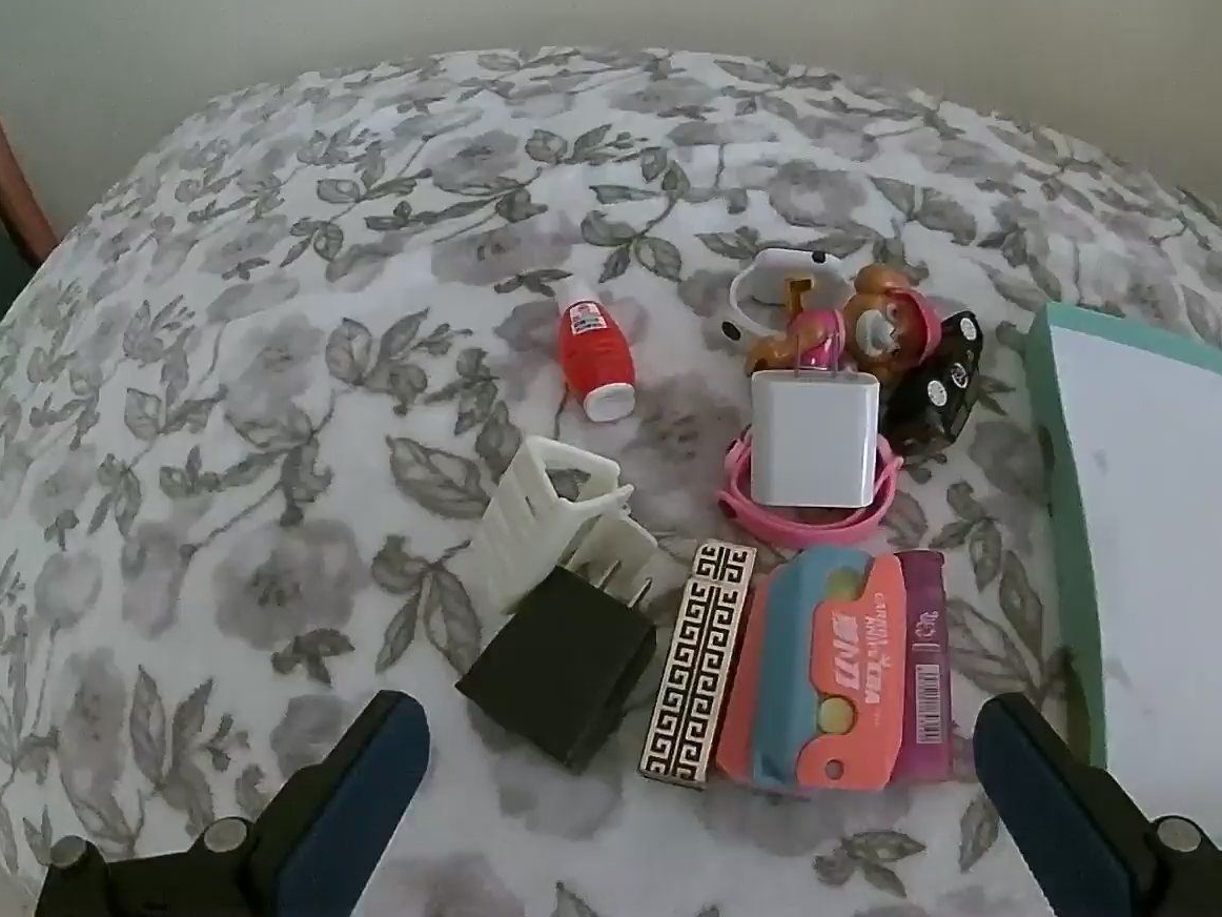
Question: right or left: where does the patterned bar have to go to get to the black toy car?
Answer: right

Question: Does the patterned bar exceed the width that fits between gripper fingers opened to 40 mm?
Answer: no

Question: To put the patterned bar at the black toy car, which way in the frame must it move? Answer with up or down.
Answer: up

